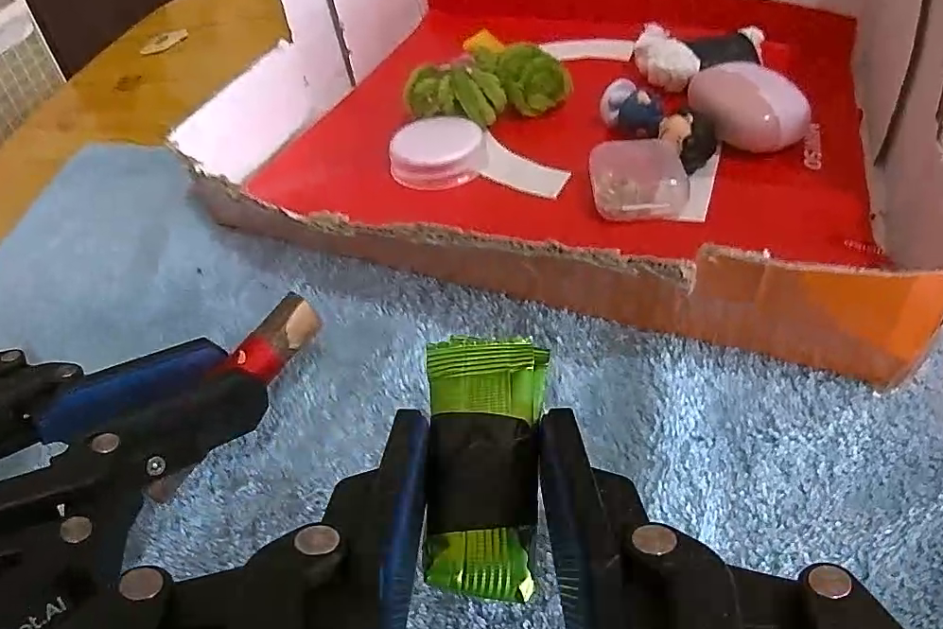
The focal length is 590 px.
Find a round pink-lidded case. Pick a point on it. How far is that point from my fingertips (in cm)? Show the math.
Where the fingertips would meet: pixel (484, 441), depth ~ 12.9 cm
Round pink-lidded case: pixel (438, 154), depth ~ 22.0 cm
Ahead = object depth - fingertip depth = 22.0 - 12.9 = 9.1 cm
Right of the fingertips ~ -1.7 cm
Down from the fingertips ~ -8.4 cm
Straight-line distance = sqrt(ahead**2 + right**2 + down**2) = sqrt(9.1**2 + (-1.7)**2 + (-8.4)**2) = 12.5 cm
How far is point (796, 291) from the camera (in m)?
0.119
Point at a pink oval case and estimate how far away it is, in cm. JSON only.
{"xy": [750, 107], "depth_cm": 20.1}
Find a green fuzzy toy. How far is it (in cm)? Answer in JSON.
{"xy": [485, 83], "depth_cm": 23.7}
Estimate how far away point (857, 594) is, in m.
0.059
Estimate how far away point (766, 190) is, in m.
0.198
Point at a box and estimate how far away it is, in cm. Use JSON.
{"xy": [816, 282], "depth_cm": 11.4}
